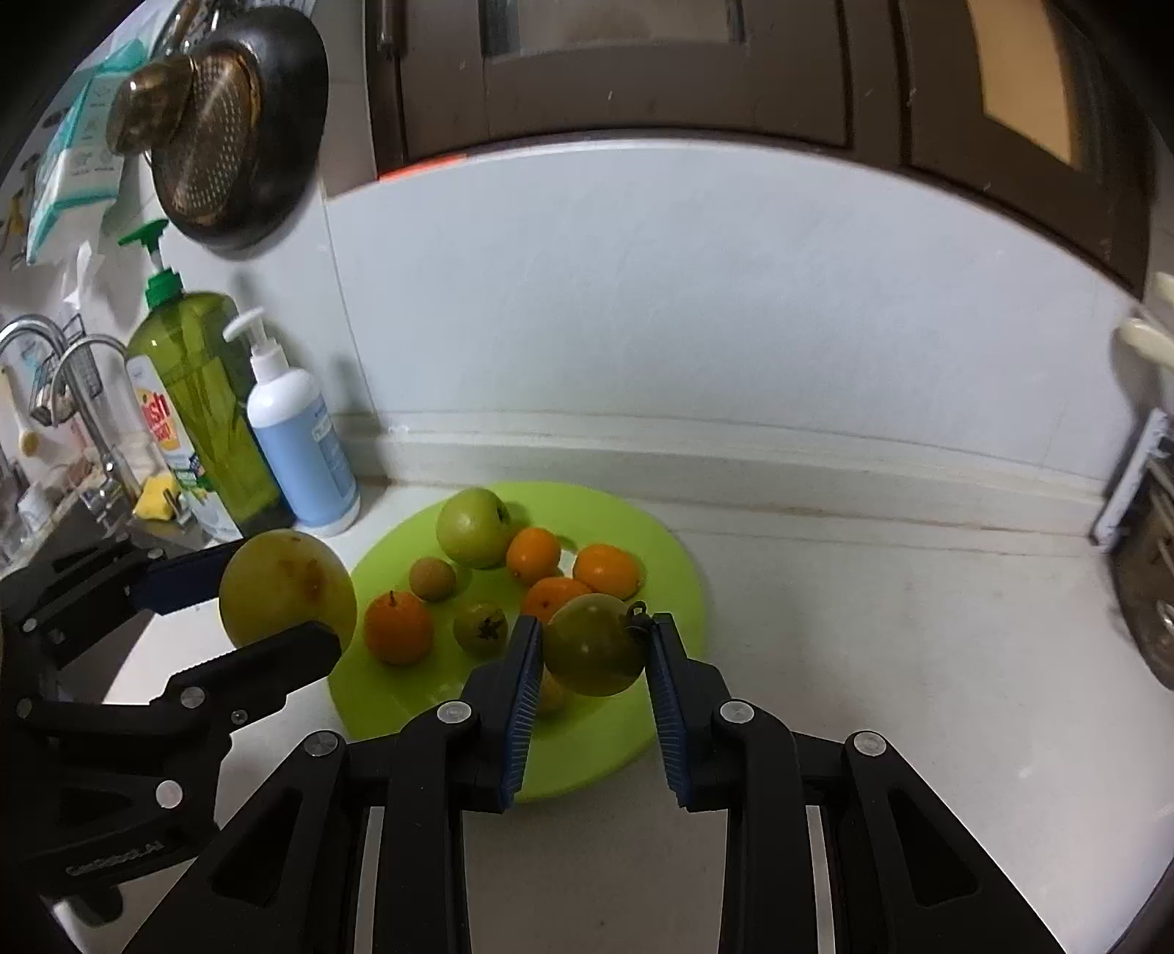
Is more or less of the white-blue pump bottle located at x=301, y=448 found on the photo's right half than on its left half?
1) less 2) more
1
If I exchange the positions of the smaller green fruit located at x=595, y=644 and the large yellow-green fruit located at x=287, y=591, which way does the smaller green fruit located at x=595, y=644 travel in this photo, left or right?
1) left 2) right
1
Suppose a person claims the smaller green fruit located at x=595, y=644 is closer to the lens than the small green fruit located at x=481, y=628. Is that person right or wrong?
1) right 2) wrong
1
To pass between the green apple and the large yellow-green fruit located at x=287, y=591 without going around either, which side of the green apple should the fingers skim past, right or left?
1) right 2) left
2
